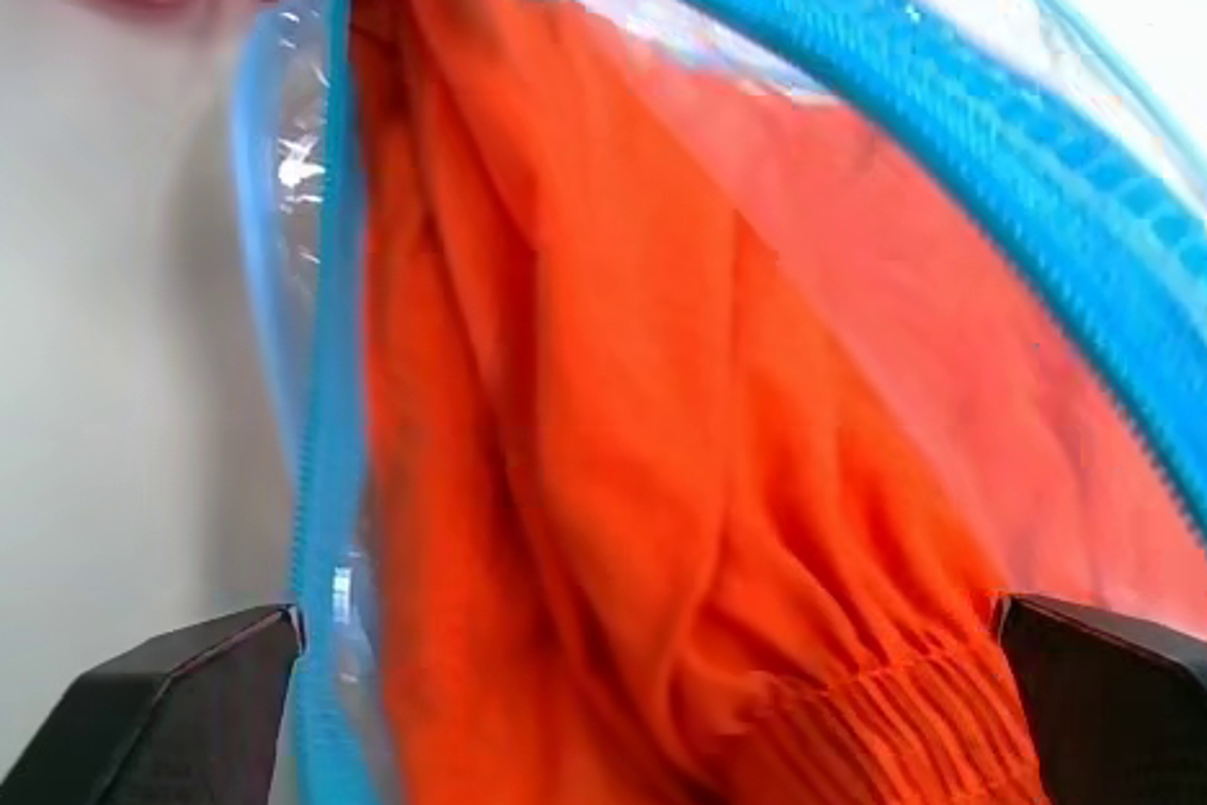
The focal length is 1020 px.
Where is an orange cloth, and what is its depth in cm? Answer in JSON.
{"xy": [720, 780], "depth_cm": 12.0}
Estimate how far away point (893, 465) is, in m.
0.138
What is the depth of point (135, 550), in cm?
13.1
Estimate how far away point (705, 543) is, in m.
0.123
